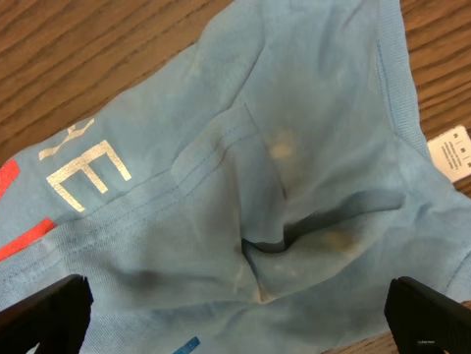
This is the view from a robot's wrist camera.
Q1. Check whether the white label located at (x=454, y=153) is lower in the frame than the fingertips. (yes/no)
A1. No.

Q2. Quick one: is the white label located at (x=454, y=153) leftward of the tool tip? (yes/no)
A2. no

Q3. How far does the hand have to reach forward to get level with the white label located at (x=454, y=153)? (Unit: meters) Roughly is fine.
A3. For the fingertips to be even with the white label located at (x=454, y=153), the arm must advance 0.09m.

